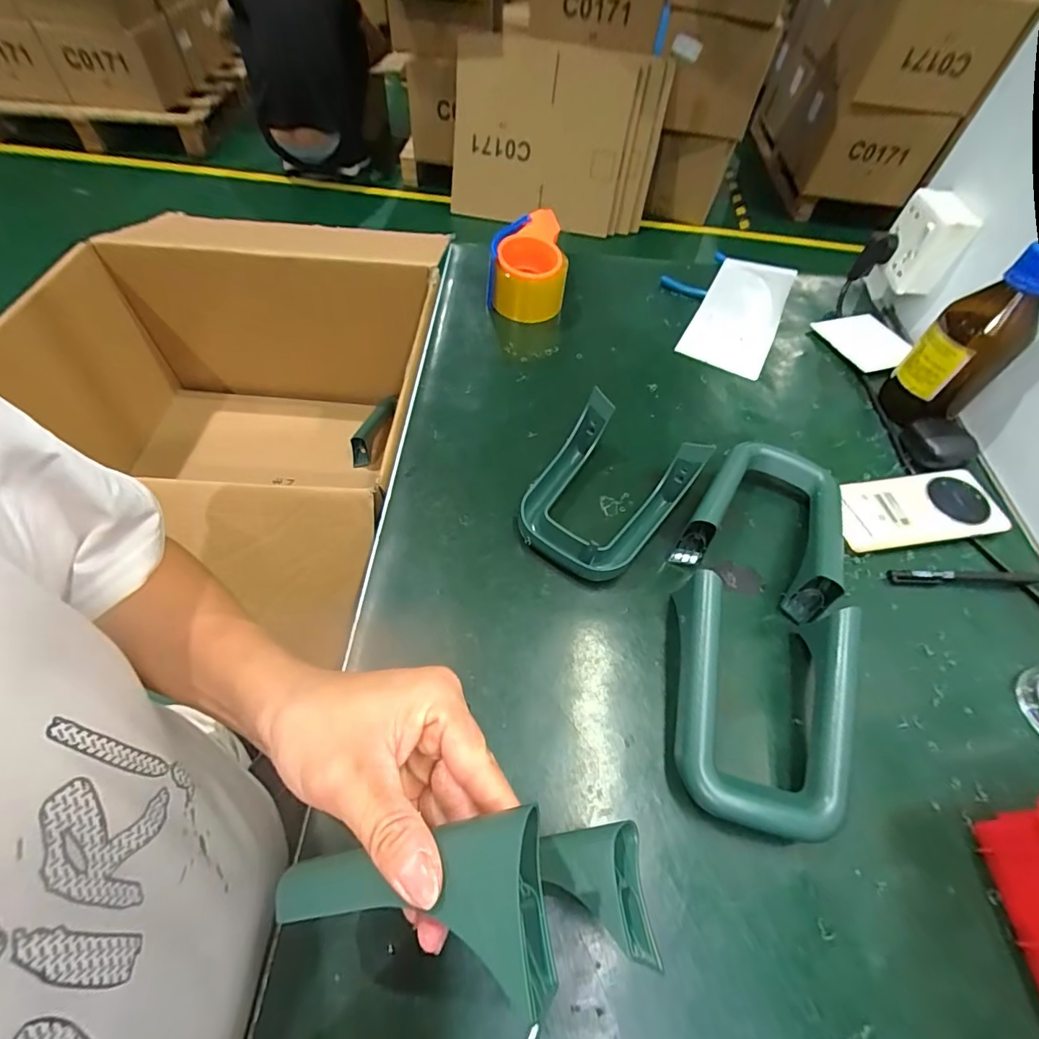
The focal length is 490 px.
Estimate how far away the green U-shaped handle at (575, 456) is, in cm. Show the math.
Edge pixels: (685, 443), (594, 583)
Actual size: about 15.3 cm
Size in pixels = sqrt((685 - 594)^2 + (583 - 443)^2) = 167 px
Distance = focal length * actual size / size in pixels = 490 * 15.3 / 167 = 44.9 cm
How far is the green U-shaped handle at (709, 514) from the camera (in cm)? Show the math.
Edge pixels: (688, 521), (843, 595)
Actual size: about 15.4 cm
Size in pixels = sqrt((843 - 688)^2 + (595 - 521)^2) = 172 px
Distance = focal length * actual size / size in pixels = 490 * 15.4 / 172 = 43.9 cm
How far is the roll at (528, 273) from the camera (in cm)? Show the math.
Edge pixels: (534, 209), (524, 324)
Actual size: about 14.6 cm
Size in pixels = sqrt((534 - 524)^2 + (324 - 209)^2) = 115 px
Distance = focal length * actual size / size in pixels = 490 * 14.6 / 115 = 62.2 cm
